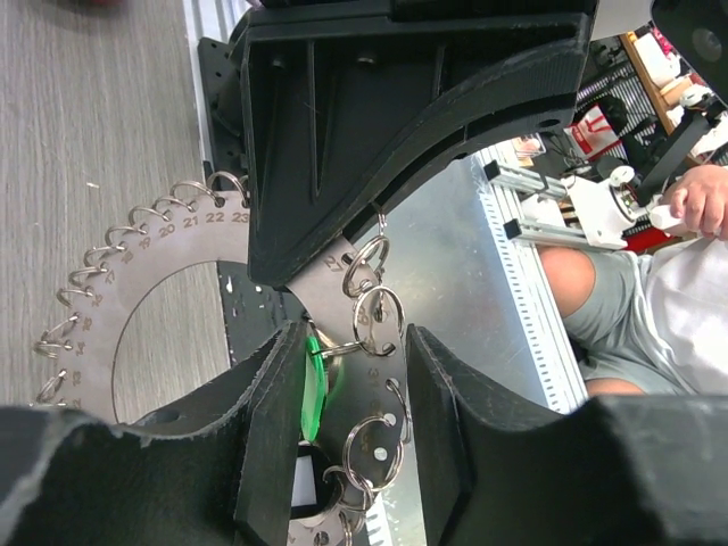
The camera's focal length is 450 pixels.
- From the camera, how far is the spot at pixel (93, 83) (m)?
- The spot at pixel (93, 83) sits about 0.395 m away.
- Going by depth from the camera, is the spot at pixel (710, 57) the nearer one relative to the spot at pixel (242, 524)?
- No
- Distance, the spot at pixel (64, 479) to the spot at pixel (412, 488) (m)?
- 0.464 m or so.
